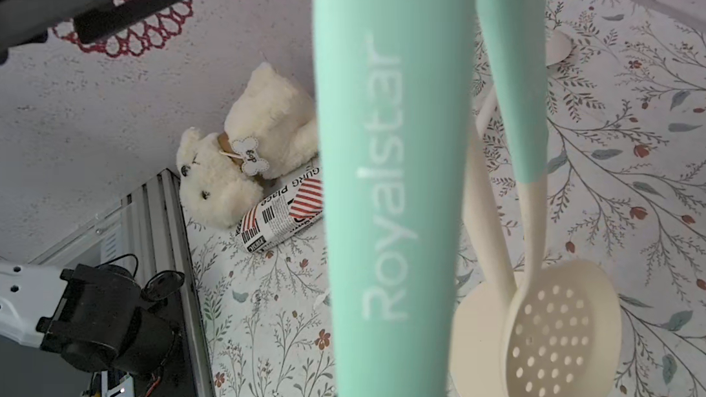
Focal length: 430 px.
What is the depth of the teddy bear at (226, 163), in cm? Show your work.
Physical size ≈ 22.1 cm
Endpoints: (181, 203), (306, 93)
Size in the image = √((306 − 181)² + (203 − 93)²) = 167 px
Distance from the camera = focal length × physical size / size in the image = 430 × 22.1 / 167 = 56.9 cm
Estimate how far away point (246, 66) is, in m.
0.721
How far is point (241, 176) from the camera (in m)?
0.587
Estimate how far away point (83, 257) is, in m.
0.703
